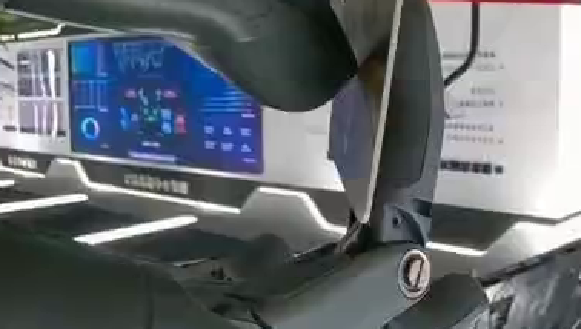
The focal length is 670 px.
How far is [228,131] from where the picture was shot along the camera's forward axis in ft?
23.950

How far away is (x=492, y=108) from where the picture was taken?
5.151 meters

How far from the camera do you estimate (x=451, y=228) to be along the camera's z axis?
17.854ft

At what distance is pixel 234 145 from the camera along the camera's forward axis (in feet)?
23.836

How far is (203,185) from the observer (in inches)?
297.21

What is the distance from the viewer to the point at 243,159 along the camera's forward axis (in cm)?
721.5

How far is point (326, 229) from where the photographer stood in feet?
21.630

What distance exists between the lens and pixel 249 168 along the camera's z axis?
7.190m
